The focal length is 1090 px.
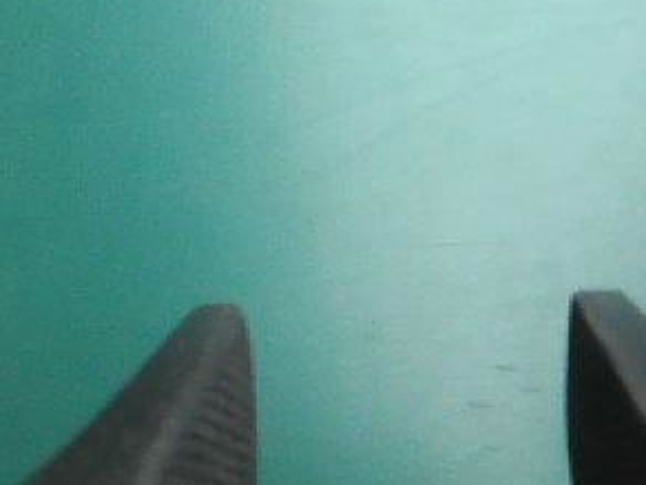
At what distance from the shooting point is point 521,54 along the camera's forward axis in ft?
1.195

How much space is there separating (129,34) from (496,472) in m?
0.182

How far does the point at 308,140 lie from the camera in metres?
0.360

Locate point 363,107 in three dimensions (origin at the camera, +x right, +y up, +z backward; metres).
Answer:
(0.014, 0.045, -0.363)

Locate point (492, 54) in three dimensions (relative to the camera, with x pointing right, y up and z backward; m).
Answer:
(0.057, 0.064, -0.365)

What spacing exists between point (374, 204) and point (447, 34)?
6.5 centimetres

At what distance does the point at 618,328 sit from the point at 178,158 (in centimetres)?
26.3

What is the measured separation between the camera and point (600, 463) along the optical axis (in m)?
0.106

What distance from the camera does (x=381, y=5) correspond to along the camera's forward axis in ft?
1.216

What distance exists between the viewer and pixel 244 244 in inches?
13.80

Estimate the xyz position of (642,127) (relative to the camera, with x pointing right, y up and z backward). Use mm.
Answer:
(106, 38, -355)

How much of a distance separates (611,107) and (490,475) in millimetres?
124

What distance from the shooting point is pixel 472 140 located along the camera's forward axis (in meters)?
0.358

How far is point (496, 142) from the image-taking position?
0.357 metres

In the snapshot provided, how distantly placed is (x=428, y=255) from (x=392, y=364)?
0.117 feet

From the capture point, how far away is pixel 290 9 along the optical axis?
1.218 ft

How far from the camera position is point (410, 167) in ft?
1.174
